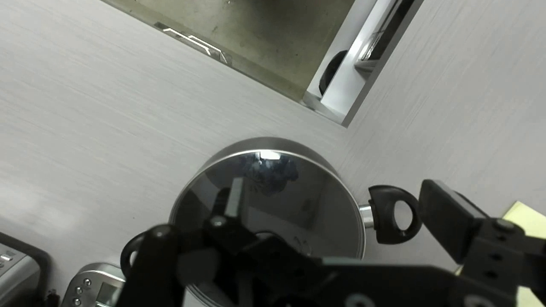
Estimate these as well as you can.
<question>Which sits further from the lens, the spot at (141, 231) or the spot at (256, 20)?</question>
<answer>The spot at (256, 20)</answer>
<question>Depth reading at the lid at (311, 212)?</question>
<answer>384 millimetres</answer>
<question>How far is the spot at (342, 185) from where the picture was taken?</question>
<answer>369 millimetres</answer>
<question>How much distance separates the camera from the spot at (19, 129)?</question>
<answer>473 millimetres</answer>
<question>I'm wondering how far the spot at (19, 129) is from the lid at (311, 212).</question>
<answer>453 millimetres</answer>
<question>Camera-to-spot at (379, 137) range?</question>
<answer>465 millimetres</answer>
<question>What's the distance from my viewpoint to the spot at (268, 172)?</question>
<answer>372 millimetres</answer>
<question>Estimate how far from the lens the spot at (392, 243) is.</question>
<answer>392 millimetres</answer>
